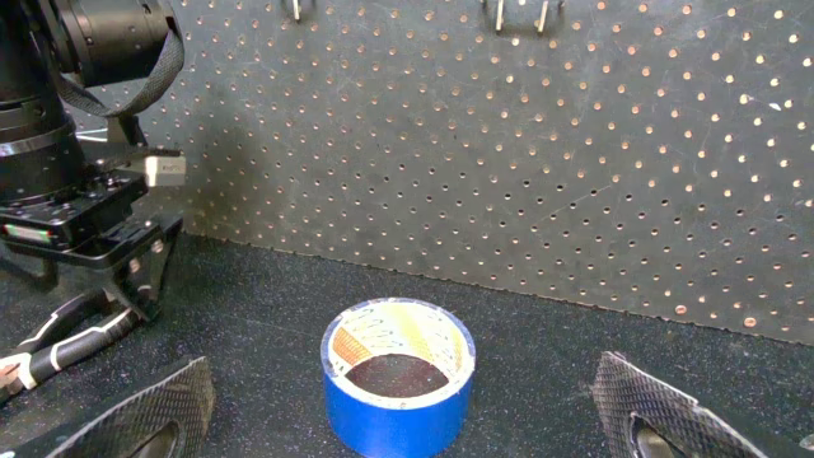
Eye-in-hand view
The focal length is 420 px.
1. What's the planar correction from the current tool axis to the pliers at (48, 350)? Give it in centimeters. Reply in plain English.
The alignment correction needed for the pliers at (48, 350) in the tool frame is 24.4 centimeters to the left and 12.9 centimeters down.
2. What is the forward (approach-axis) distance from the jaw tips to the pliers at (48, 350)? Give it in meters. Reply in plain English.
Ignoring sideways offset, the pliers at (48, 350) is ahead of the fingertips along the gripper's axis by 0.131 meters.
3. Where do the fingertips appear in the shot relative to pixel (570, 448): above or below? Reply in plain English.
The fingertips appear above pixel (570, 448) in the shot.
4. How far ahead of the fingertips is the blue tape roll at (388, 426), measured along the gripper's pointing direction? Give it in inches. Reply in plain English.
The gripper's remaining advance to be level with the blue tape roll at (388, 426) is 2.8 inches.
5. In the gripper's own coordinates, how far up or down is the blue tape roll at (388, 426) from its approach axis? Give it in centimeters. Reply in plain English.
In the gripper's own frame, the vertical correction needed to align with the blue tape roll at (388, 426) is 12.2 centimeters down.
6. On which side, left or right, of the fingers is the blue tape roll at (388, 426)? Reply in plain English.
The lateral correction needed for the blue tape roll at (388, 426) is to the left.
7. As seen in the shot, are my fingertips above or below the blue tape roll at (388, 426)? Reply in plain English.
The fingertips appear above the blue tape roll at (388, 426) in the shot.
